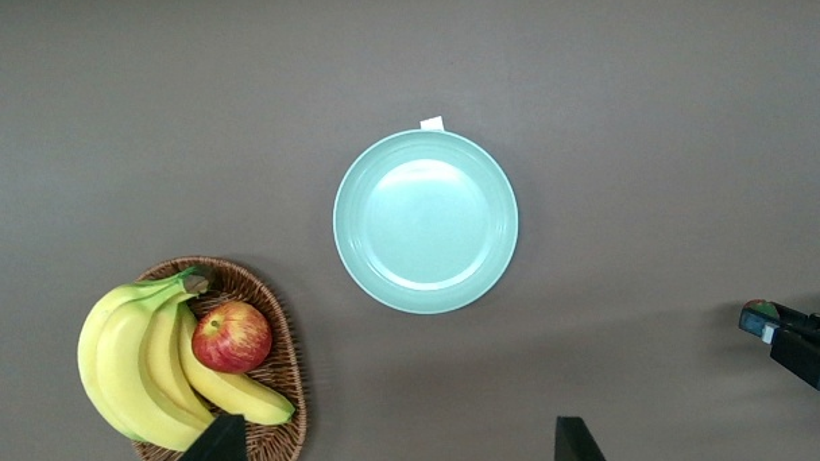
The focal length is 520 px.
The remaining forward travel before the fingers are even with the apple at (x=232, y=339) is thirty-six centimetres.
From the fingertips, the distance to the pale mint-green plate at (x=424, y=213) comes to forty-two centimetres.
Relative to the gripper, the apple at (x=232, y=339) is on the left.
